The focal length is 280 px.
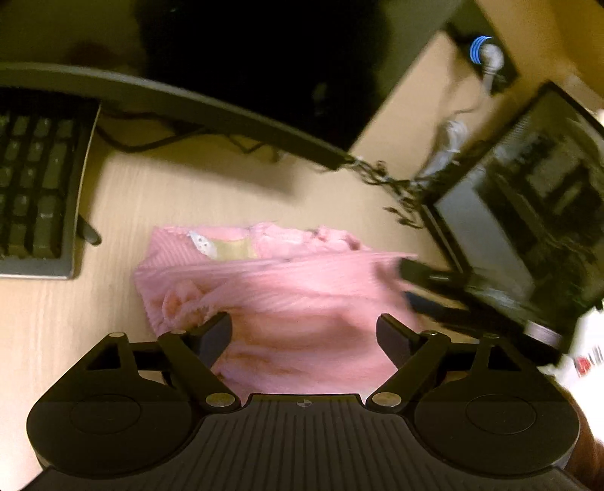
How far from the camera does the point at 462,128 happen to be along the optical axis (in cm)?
43.3

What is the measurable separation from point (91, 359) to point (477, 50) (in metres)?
0.533

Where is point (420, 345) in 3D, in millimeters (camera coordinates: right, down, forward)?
(45, 37, 96)

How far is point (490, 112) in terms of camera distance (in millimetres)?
432

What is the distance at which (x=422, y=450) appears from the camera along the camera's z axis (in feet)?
0.136

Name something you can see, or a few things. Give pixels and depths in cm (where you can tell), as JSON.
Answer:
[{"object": "pink ribbed garment", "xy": [302, 302]}, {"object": "wooden tabletop", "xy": [188, 197], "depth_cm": 22.8}, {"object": "keyboard", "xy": [33, 189]}, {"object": "computer case", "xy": [528, 226], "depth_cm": 36.4}]

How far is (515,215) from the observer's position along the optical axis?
387 mm

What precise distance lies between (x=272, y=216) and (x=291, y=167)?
4.24 inches

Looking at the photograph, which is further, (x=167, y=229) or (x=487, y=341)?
(x=167, y=229)

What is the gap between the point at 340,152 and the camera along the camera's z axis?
0.648ft

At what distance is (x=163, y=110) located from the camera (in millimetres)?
137

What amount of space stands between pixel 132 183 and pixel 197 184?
0.062 metres

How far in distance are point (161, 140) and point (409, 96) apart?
380mm

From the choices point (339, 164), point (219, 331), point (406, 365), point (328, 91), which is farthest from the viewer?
point (339, 164)

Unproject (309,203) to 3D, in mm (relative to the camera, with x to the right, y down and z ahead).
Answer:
(10, -54, 328)

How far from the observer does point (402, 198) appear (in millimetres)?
499

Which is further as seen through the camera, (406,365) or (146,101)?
(146,101)

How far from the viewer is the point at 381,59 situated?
14.9cm
